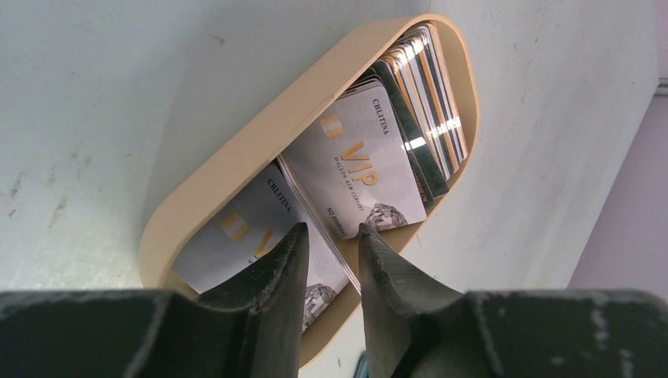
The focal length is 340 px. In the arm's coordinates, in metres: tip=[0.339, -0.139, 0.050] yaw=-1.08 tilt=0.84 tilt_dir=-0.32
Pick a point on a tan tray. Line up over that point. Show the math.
Tan tray: pixel (224, 175)
Spot straight below the gripper: (323, 225)
Gap right in the image ≈ -0.040 m
Gap up in the image ≈ 0.031 m
Image right, in the arm's axes = (cos(yaw), sin(yaw)) = (cos(-1.08), sin(-1.08)) = (0.471, -0.882)
Image up, in the arm's axes = (-sin(yaw), cos(yaw)) = (0.882, 0.471)
Move = gap right * image right + gap up * image up = -0.040 * (0.471, -0.882) + 0.031 * (0.882, 0.471) = (0.009, 0.050) m
Target = tip + move = (0.339, -0.139) + (0.009, 0.050) = (0.348, -0.089) m
Length of the move = sqrt(0.009^2 + 0.050^2) = 0.051 m
Lined up already (within 0.02 m)? 0.051 >= 0.02, so no
